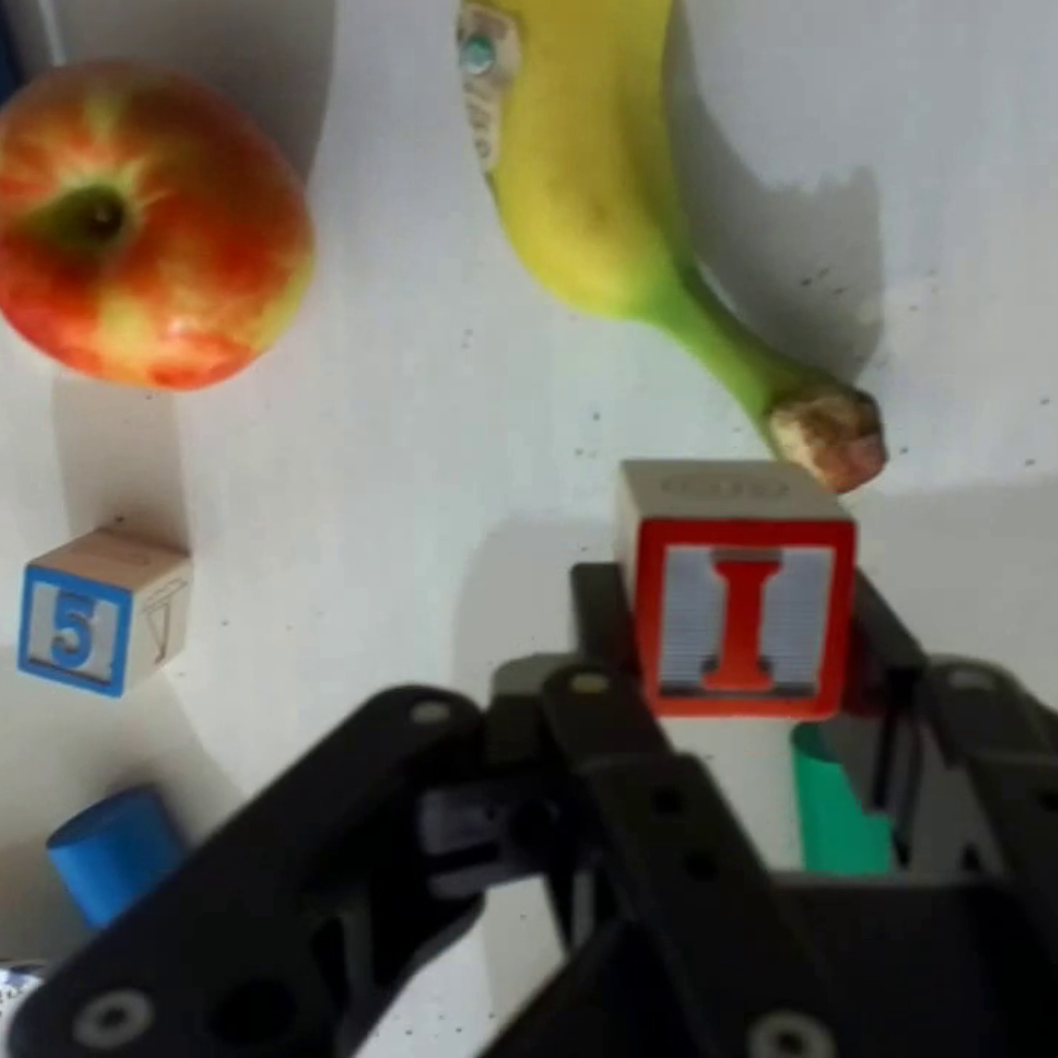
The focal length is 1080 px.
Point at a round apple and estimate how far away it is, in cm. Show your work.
Location: (146, 225)
Edges: (123, 381), (164, 72)
Apparent span = √((164 - 123)² + (381 - 72)²) = 312 px
Actual span ≈ 6.1 cm
Depth = focal length × actual span / apparent span = 1080 × 6.1 / 312 = 21.1 cm
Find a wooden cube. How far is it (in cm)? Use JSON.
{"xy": [733, 548], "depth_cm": 14.4}
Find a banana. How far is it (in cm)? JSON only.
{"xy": [563, 56], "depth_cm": 20.8}
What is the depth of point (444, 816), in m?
0.115
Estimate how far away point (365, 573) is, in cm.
28.1
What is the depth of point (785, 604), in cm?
14.6
